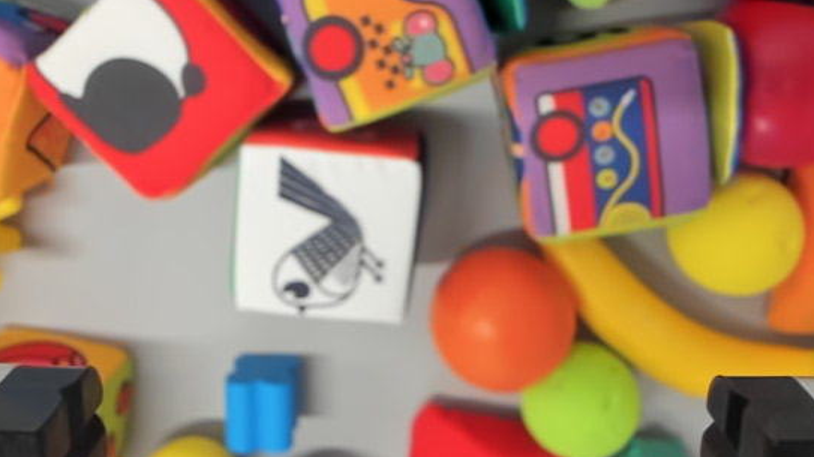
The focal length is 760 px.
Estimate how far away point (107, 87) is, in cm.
31.4
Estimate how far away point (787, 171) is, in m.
0.395
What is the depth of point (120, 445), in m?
0.427
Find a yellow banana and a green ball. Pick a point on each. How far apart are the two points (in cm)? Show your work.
Yellow banana: pixel (670, 346), depth ≈ 38.8 cm
Green ball: pixel (580, 412), depth ≈ 37.8 cm
Gap in the image plane ≈ 5.7 cm
Depth gap = 38.8 − 37.8 = 1.0 cm
Distance = √(gap in the image plane² + depth gap²) = √(5.7² + 1.0²) = 5.8 cm
